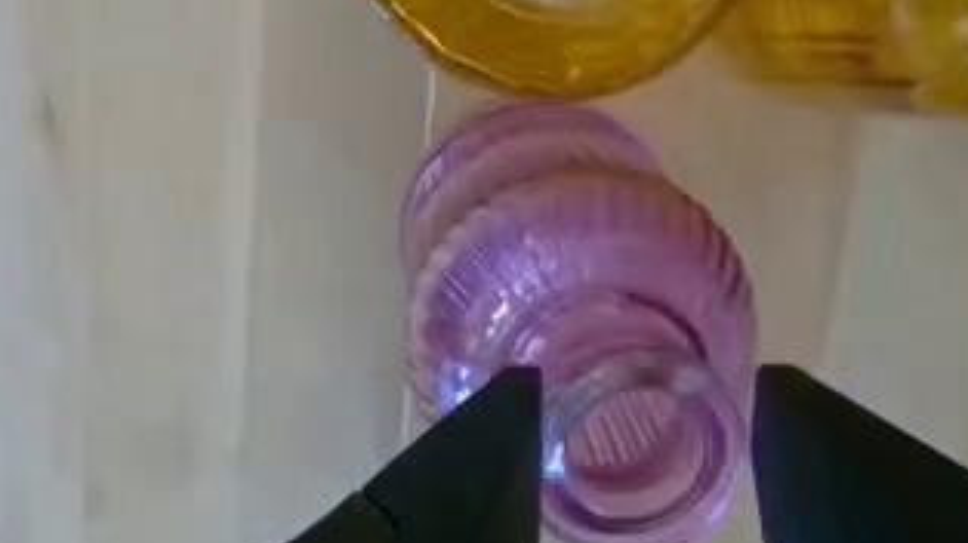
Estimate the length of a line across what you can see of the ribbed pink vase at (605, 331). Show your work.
Physical span ~ 5.5 cm
Endpoints: (408, 331), (756, 331)
Apparent span = 756 - 408 = 348 px
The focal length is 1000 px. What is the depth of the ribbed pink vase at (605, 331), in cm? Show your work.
Distance = focal length * physical span / apparent span = 1000 * 5.5 / 348 = 15.8 cm
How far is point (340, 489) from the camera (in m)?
0.309
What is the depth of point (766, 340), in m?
0.267
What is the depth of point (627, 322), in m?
0.133
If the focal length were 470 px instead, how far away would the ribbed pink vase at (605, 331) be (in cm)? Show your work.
Distance = focal length * physical span / apparent span = 470 * 5.5 / 348 = 7.4 cm
